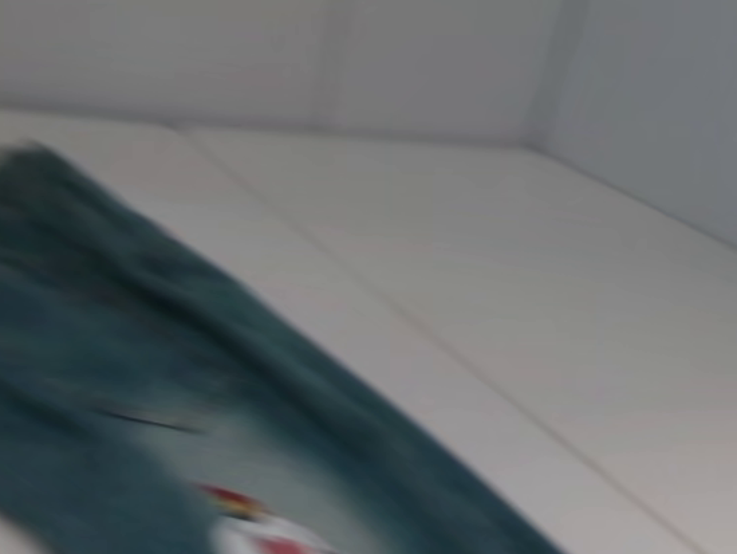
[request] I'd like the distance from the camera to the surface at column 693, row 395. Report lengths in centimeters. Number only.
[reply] 59.8
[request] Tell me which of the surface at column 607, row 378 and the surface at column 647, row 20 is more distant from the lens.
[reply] surface at column 647, row 20
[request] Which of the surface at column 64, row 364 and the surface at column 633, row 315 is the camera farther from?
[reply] surface at column 633, row 315
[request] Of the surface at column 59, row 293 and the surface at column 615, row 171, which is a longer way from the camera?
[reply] surface at column 615, row 171
